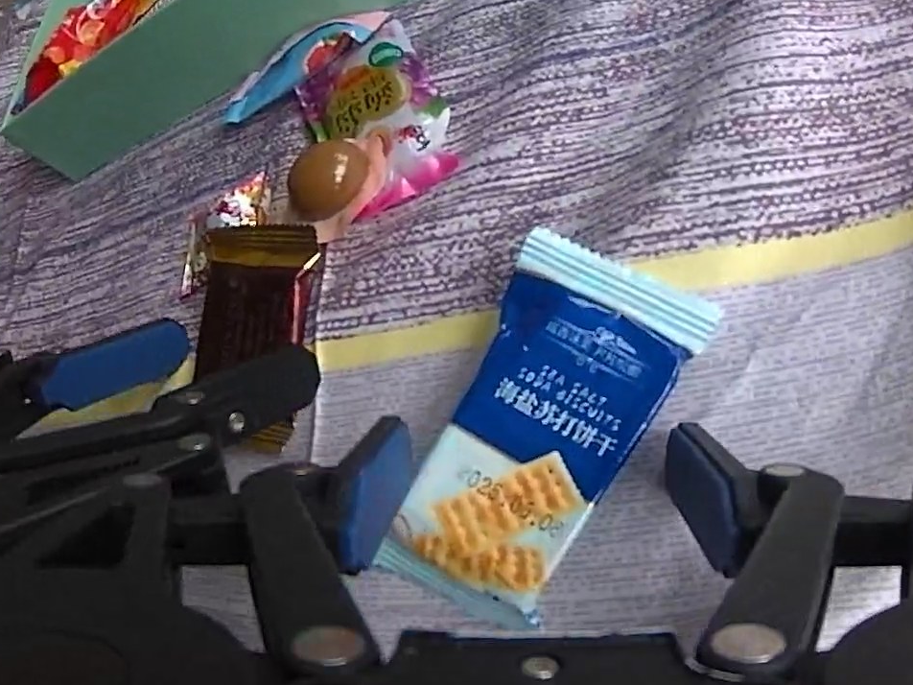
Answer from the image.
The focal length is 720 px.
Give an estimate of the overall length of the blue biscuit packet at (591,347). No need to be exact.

around 93 millimeters

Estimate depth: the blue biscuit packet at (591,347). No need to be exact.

Estimated at 169 millimeters.

